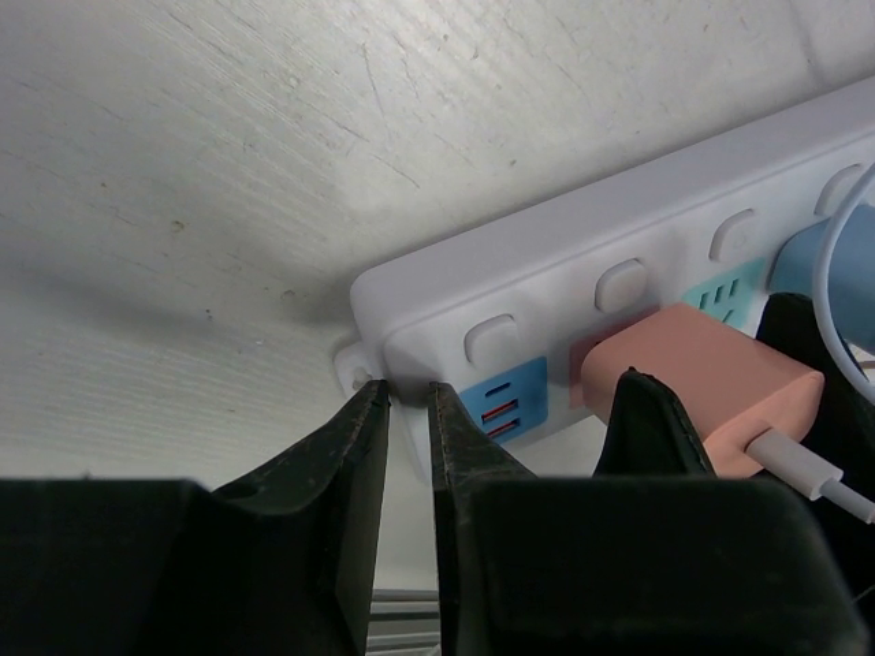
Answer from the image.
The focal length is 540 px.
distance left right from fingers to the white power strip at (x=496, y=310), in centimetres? It's 2.4 cm right.
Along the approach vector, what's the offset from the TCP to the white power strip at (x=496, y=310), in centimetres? That'd be 1.3 cm.
